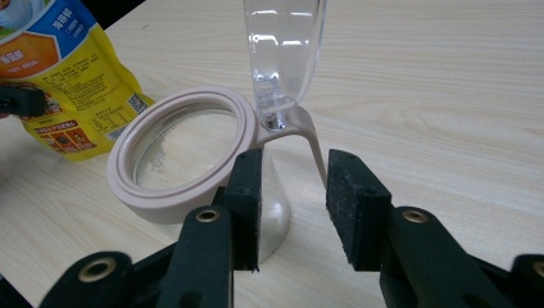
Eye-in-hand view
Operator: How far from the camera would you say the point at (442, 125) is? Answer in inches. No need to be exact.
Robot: 9
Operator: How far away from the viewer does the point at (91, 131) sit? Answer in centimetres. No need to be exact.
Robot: 28
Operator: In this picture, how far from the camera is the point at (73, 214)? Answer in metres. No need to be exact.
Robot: 0.25
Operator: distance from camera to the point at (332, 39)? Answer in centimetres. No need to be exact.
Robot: 33
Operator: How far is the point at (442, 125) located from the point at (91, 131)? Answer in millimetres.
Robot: 321
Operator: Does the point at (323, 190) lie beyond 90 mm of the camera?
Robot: Yes.
